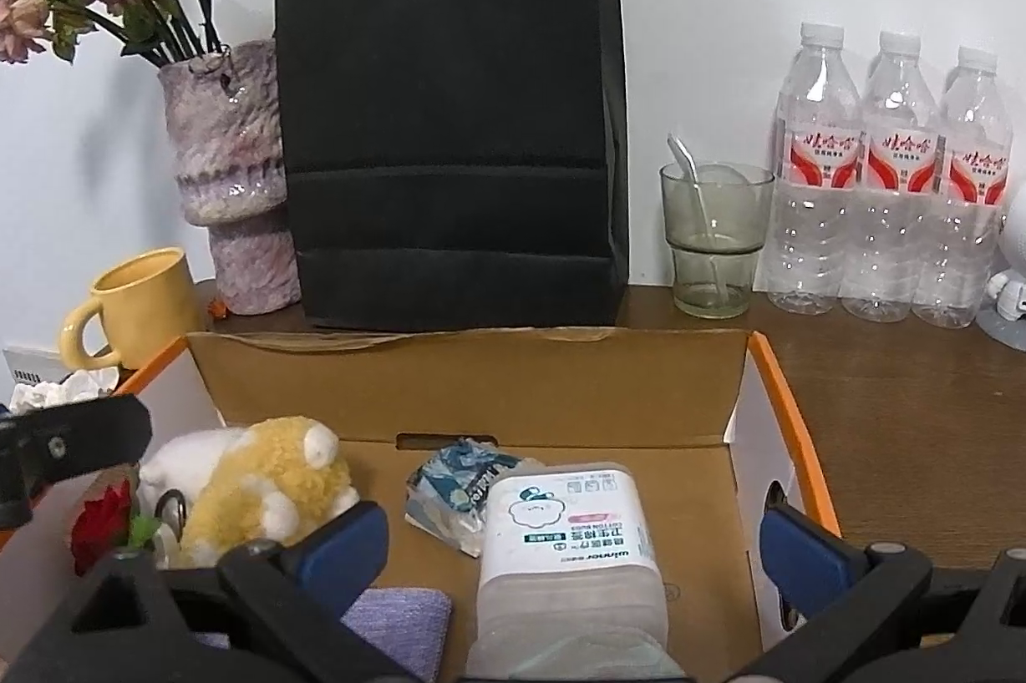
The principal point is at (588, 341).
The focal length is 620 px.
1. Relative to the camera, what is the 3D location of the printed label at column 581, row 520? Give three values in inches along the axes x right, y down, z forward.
0.0, 2.4, 9.1
